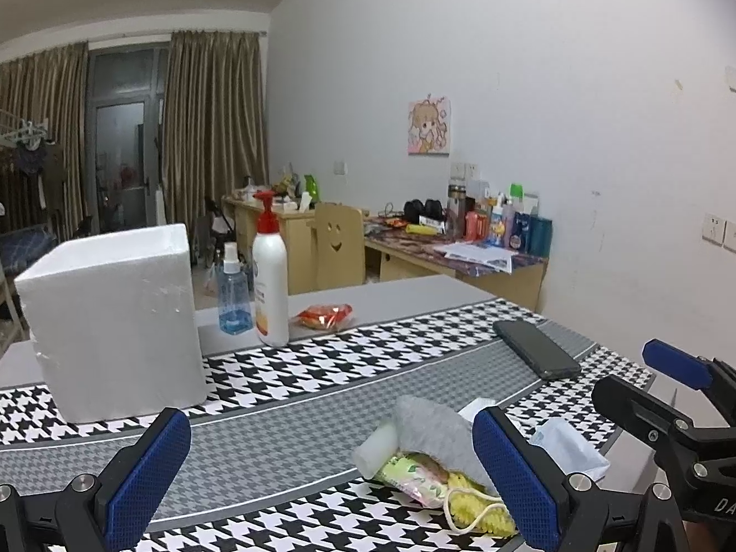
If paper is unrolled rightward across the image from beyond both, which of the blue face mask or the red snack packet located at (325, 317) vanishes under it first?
the red snack packet

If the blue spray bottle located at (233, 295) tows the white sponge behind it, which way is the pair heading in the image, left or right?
left

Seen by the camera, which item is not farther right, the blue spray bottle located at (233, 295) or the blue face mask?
the blue spray bottle

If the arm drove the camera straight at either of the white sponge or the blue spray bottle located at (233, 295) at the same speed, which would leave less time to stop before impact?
the white sponge

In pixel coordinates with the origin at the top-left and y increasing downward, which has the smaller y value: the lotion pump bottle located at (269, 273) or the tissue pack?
the lotion pump bottle

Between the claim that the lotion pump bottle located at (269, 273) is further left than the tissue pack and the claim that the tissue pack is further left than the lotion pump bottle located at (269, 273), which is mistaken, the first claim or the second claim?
the second claim

